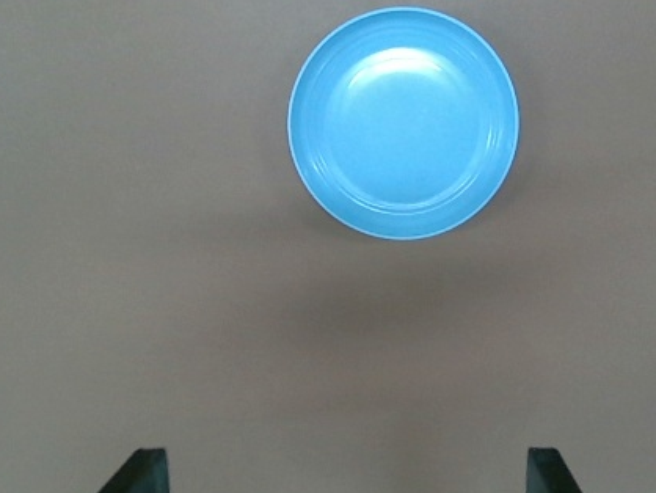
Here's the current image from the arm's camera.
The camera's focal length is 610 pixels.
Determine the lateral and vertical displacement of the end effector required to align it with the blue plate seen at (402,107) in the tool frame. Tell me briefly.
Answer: Just 22 millimeters to the right and 138 millimeters up.
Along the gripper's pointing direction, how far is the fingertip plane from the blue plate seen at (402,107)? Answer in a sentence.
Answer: The blue plate seen at (402,107) is 384 millimeters ahead.
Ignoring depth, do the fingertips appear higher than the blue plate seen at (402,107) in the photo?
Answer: No.
